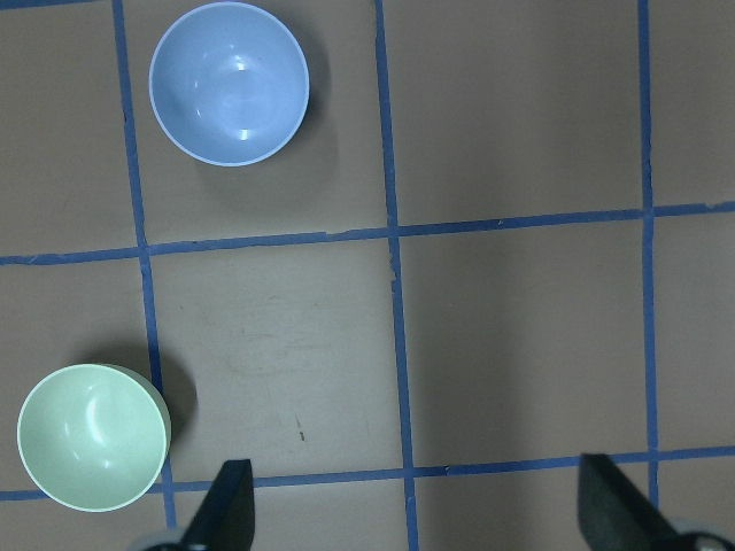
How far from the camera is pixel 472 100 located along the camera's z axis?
49.7 centimetres

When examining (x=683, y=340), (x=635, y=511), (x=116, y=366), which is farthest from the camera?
(x=683, y=340)

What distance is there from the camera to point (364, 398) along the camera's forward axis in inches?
20.60

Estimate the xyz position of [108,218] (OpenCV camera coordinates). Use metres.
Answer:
(-0.252, -0.057, 0.512)

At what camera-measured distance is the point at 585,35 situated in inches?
19.28

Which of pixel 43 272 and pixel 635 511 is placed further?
pixel 43 272

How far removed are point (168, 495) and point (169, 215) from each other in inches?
11.07

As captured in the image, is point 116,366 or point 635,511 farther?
point 116,366

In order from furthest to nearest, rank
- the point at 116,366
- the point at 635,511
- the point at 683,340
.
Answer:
the point at 683,340
the point at 116,366
the point at 635,511

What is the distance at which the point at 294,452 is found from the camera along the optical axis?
0.529 meters

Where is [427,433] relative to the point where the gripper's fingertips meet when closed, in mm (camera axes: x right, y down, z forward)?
(44, 96, 365)

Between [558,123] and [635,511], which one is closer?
[635,511]

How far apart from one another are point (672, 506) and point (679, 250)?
25.5 cm

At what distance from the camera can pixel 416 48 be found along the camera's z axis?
493 mm

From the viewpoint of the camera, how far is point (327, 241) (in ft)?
1.674

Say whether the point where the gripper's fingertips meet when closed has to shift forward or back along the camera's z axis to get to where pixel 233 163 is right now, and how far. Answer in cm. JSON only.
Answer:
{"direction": "forward", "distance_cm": 29.2}

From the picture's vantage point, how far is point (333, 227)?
0.509 metres

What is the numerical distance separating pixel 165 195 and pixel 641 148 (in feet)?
1.479

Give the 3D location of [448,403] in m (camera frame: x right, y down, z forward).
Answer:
(0.076, 0.123, 0.522)

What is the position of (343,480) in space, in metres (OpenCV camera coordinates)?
(-0.027, 0.202, 0.531)

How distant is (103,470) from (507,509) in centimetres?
39.7

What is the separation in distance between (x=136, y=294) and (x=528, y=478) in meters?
0.426

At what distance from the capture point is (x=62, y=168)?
50.8cm

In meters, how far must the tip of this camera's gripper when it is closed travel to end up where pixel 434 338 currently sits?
0.360

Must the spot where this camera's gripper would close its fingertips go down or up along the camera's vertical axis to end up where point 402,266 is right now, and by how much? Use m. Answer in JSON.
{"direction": "up", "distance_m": 0.068}

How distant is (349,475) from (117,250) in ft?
1.038

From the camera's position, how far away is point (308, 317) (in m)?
0.517
